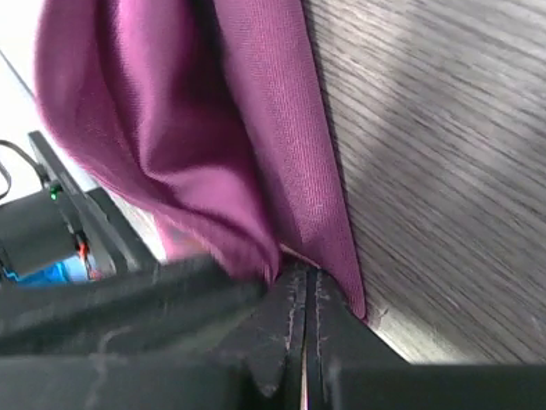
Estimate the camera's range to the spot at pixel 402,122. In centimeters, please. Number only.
10.4
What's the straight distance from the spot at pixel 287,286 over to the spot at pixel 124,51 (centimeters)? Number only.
6.8
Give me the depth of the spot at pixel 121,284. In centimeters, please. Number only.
11.9
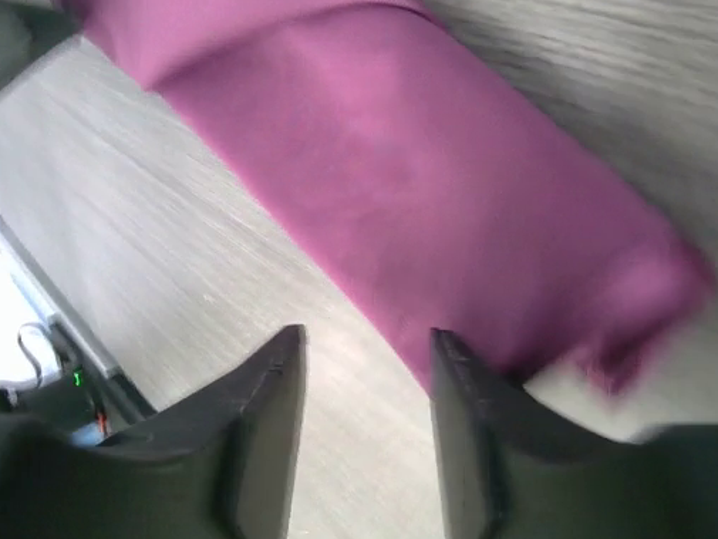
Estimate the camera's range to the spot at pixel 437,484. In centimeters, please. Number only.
20.7
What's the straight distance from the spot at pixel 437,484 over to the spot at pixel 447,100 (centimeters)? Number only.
14.3
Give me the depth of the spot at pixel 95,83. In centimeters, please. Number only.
31.3
